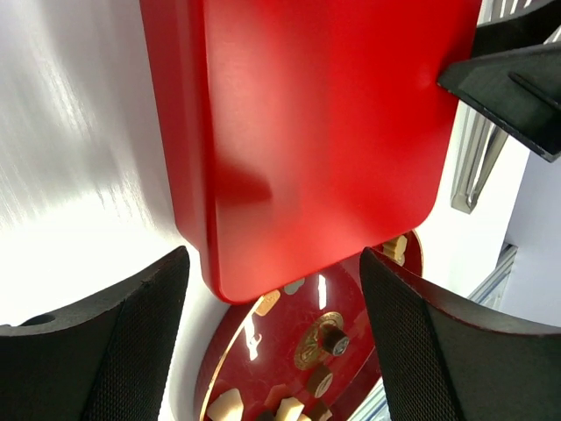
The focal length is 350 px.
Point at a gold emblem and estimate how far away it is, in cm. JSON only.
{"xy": [308, 354], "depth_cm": 35.9}
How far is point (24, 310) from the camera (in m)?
0.171
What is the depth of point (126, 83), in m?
0.163
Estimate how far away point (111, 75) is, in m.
0.158
